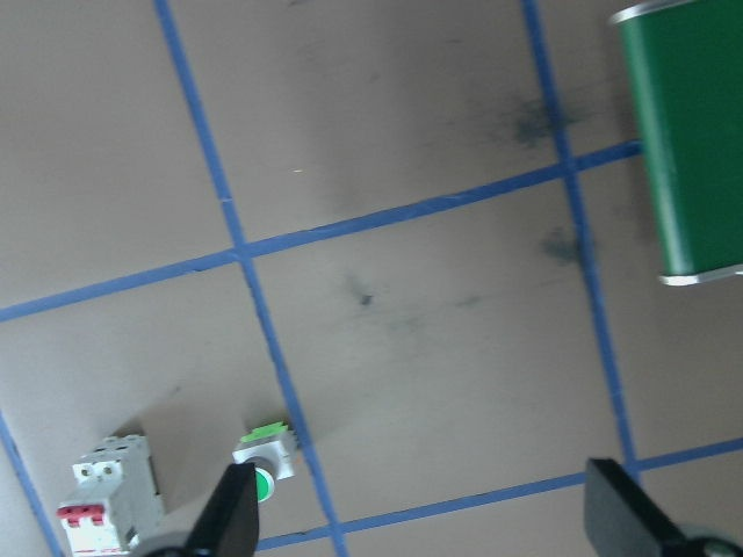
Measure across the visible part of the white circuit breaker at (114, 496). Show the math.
Actual size: about 7.4 cm
Endpoints: (58, 510), (155, 486)
Apparent size = sqrt((155 - 58)^2 + (510 - 486)^2) = 100 px
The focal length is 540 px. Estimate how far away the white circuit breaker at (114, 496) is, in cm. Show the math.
Depth = focal length * actual size / apparent size = 540 * 7.4 / 100 = 40.0 cm
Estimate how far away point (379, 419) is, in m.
0.419
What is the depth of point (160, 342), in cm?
41.5
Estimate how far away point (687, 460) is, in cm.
41.5
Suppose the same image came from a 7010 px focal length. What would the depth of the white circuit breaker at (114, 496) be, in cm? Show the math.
Depth = focal length * actual size / apparent size = 7010 * 7.4 / 100 = 518.7 cm
